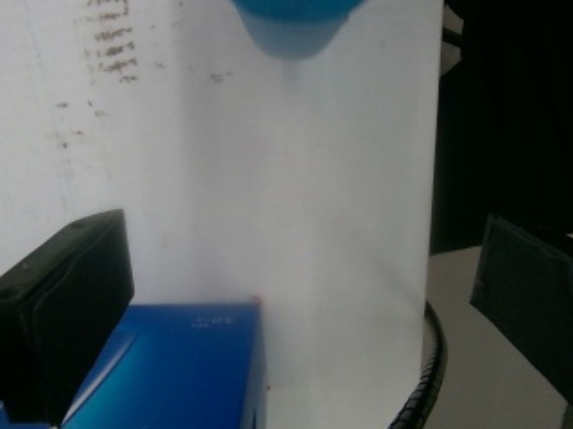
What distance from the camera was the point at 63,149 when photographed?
308 mm

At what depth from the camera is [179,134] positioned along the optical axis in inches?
11.99

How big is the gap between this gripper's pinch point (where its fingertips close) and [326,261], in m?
0.227

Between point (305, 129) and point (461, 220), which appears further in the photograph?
point (461, 220)

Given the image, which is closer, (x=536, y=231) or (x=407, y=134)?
(x=536, y=231)

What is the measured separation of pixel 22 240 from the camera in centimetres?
33.2

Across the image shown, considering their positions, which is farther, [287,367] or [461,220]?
[461,220]

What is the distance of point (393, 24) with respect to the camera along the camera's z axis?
0.927 ft

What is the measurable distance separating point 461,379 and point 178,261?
4.103 ft

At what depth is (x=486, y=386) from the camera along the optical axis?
1285 millimetres

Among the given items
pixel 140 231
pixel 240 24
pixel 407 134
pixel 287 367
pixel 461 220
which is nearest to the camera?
pixel 240 24

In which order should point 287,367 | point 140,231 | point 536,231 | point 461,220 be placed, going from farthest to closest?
point 461,220, point 287,367, point 140,231, point 536,231

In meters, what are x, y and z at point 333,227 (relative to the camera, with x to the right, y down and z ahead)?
(0.039, 0.011, 0.327)

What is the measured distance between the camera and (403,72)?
29.2 centimetres

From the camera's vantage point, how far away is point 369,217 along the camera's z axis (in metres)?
0.325

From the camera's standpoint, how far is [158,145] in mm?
307

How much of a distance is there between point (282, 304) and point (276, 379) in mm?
83

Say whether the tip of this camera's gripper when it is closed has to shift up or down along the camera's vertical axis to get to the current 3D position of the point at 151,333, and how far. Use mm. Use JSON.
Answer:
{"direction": "down", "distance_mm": 88}

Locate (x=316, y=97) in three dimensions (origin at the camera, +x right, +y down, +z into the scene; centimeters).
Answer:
(2.2, -8.9, 29.7)

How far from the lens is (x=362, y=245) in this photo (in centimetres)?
33.2

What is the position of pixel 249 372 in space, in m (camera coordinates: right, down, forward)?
(-0.025, 0.108, 0.264)

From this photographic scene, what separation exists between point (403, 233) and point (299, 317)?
0.386ft

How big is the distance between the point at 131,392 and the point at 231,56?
245 millimetres

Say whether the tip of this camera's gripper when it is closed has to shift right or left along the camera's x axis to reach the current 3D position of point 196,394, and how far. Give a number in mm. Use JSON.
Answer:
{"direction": "left", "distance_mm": 60}

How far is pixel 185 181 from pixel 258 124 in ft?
0.250

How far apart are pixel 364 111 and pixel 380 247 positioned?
113 millimetres

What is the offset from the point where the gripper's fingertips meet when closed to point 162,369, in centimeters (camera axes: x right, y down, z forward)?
(-9.0, 10.1, 15.2)
